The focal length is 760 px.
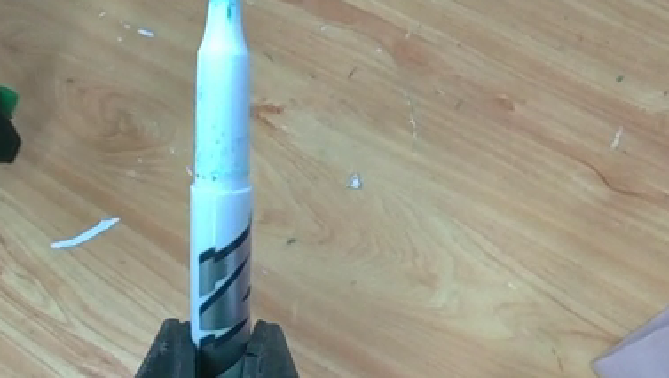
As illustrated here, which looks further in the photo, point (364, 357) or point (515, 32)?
point (515, 32)

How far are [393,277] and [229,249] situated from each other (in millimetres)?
222

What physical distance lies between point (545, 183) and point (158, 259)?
0.175 m

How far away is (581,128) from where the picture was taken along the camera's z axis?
1.162ft

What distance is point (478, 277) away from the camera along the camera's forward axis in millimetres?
332

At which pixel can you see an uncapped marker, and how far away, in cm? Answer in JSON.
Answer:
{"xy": [220, 176], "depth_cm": 11.5}

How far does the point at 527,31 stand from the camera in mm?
372

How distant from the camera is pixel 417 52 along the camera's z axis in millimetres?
370

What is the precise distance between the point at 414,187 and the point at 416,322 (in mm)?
61

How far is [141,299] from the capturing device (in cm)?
33.3

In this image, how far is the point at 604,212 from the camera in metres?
0.341

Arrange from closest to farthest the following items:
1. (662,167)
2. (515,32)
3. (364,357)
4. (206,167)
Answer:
(206,167)
(364,357)
(662,167)
(515,32)

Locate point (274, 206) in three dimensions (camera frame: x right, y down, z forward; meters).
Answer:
(-0.028, 0.008, 0.346)

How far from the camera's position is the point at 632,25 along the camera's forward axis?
37.1cm

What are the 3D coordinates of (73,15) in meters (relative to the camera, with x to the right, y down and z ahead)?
(-0.134, -0.089, 0.385)

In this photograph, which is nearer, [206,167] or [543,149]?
[206,167]

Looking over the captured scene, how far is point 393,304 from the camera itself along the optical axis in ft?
1.081

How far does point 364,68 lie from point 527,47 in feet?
0.249
